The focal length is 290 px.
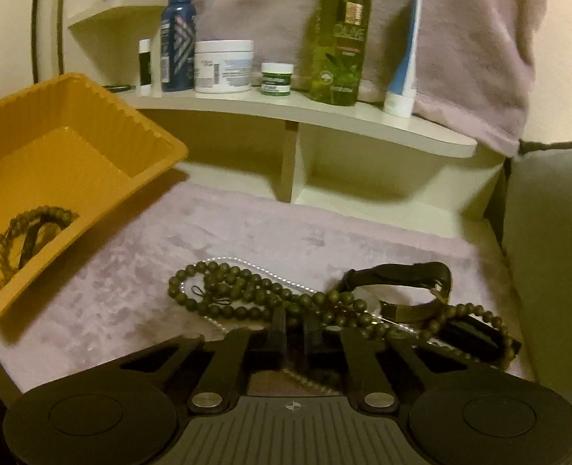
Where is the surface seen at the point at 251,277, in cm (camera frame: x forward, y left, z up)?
(19.4, 2.3, -3.0)

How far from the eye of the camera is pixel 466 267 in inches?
8.74

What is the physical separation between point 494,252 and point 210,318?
27.0 centimetres

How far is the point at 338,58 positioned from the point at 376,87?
6.1 cm

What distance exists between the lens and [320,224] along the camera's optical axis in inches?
10.12

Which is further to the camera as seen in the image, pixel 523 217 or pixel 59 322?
pixel 523 217

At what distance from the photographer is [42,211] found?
0.591 feet

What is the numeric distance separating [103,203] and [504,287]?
34.1 cm

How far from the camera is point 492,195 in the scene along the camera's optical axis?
0.29 m

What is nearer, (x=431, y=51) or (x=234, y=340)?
(x=234, y=340)

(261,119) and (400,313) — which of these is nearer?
(400,313)

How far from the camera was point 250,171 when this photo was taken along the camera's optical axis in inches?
13.54

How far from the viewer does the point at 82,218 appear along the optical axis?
174mm

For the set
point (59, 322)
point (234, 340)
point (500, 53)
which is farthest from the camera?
point (500, 53)

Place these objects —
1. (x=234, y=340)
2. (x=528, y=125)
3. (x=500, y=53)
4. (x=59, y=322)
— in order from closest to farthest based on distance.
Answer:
(x=234, y=340)
(x=59, y=322)
(x=500, y=53)
(x=528, y=125)

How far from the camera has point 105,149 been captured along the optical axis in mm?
282

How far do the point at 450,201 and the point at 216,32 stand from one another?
34.0 cm

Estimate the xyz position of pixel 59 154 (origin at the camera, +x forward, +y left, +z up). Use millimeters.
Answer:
(248, 255, 90)

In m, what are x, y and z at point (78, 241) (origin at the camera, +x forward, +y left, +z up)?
(0.210, 0.183, -0.006)

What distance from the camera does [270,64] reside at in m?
0.25

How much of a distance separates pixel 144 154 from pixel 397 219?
0.27 metres

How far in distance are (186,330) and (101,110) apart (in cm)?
27.0

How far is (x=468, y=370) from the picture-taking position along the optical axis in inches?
2.29
